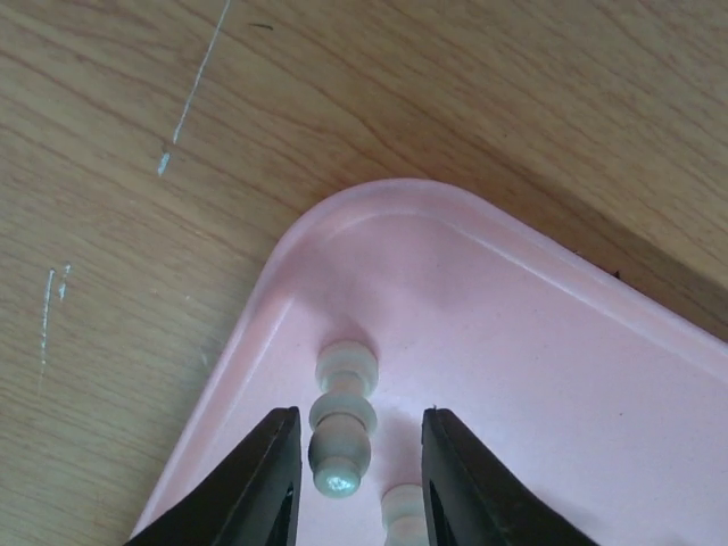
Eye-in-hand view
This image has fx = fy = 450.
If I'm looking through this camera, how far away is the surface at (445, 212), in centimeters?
10.4
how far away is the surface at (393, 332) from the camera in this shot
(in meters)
0.120
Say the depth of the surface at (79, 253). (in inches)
4.6
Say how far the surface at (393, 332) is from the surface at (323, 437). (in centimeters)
3.9
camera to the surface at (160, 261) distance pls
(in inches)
4.6
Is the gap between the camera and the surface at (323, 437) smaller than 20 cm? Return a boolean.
true
